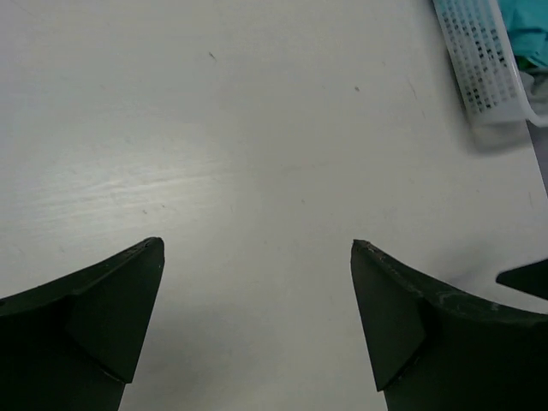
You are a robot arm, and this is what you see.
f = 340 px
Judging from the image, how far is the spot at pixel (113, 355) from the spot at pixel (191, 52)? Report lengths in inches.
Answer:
Best guess: 14 inches.
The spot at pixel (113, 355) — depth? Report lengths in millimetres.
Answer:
Roughly 105 millimetres from the viewpoint.
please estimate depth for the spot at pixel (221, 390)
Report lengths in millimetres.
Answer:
340 millimetres.
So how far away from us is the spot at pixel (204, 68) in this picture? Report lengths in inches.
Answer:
The camera is 15 inches from the spot at pixel (204, 68).
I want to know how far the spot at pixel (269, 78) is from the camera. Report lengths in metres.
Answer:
0.41 metres from the camera.
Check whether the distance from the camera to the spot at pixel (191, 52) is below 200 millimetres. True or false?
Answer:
false
